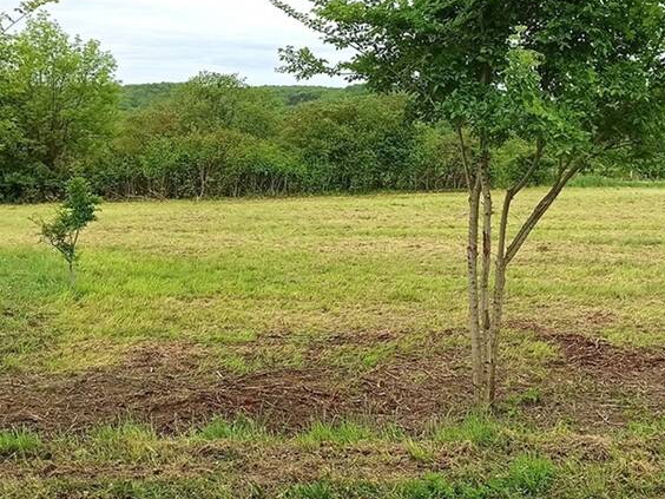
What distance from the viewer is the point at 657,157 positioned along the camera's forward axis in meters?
5.51

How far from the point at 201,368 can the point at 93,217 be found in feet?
21.7

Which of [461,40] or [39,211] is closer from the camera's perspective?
[461,40]

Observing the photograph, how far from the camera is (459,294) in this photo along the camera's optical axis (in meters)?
12.2

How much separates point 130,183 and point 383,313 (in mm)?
35664

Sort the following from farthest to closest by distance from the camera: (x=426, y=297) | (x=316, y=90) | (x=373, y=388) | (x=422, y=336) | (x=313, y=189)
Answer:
1. (x=316, y=90)
2. (x=313, y=189)
3. (x=426, y=297)
4. (x=422, y=336)
5. (x=373, y=388)

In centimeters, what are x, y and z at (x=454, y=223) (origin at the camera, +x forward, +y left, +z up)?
(2565, -386, 81)

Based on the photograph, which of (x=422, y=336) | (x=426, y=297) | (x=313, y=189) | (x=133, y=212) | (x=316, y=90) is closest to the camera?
(x=422, y=336)

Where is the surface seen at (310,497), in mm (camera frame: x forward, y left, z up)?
(3975, 102, -1202)

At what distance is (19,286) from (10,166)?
32.0 metres

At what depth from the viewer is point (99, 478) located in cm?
429

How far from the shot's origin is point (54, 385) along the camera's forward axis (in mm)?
7248

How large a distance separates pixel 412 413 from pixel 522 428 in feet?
3.29

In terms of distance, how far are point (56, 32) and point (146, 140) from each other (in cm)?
729

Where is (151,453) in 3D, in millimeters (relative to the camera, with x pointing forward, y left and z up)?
(4694, 1016, -1153)

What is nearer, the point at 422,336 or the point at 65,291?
the point at 422,336

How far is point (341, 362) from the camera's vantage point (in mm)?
8077

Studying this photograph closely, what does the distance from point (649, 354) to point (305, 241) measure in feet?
42.6

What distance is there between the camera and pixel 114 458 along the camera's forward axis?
185 inches

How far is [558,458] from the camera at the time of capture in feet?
14.7

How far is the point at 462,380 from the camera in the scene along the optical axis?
7.25 m

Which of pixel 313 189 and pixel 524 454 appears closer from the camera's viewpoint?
pixel 524 454

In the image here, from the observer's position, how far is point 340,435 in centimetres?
523
